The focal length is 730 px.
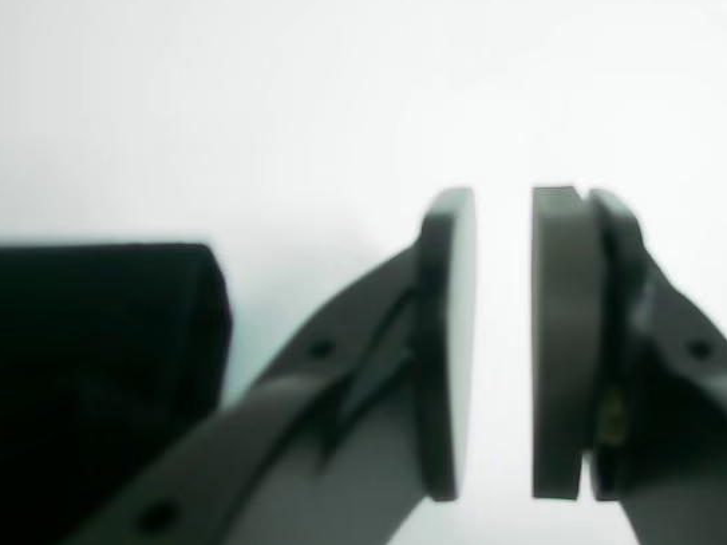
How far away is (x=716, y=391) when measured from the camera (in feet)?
0.23

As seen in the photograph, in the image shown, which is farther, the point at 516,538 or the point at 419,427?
the point at 516,538

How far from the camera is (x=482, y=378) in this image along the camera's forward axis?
0.18m

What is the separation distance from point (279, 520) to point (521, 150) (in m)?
0.16

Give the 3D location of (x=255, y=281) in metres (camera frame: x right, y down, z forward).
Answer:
(-0.029, 0.003, 0.216)

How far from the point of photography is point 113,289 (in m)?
0.21

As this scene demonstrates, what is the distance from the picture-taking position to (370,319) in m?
0.09

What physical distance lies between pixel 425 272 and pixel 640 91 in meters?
0.15

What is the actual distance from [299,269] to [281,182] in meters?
0.03

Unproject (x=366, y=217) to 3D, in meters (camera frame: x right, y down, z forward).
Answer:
(0.002, -0.016, 0.216)

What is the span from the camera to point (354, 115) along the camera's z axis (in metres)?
0.23

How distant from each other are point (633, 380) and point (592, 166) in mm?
128

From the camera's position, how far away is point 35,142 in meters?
0.26

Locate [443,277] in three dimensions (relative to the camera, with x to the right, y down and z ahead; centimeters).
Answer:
(1.1, 0.1, 9.6)

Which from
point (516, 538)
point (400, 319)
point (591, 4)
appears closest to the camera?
point (400, 319)

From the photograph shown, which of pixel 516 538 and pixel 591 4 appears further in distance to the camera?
pixel 591 4

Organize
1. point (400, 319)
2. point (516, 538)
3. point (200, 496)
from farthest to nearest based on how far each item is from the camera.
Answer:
point (516, 538) → point (400, 319) → point (200, 496)

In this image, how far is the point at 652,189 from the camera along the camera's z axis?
0.19 meters

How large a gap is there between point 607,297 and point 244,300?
13.7cm

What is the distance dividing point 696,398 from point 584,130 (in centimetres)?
15.0

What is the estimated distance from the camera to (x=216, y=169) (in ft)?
0.78

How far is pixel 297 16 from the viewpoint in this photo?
0.26m
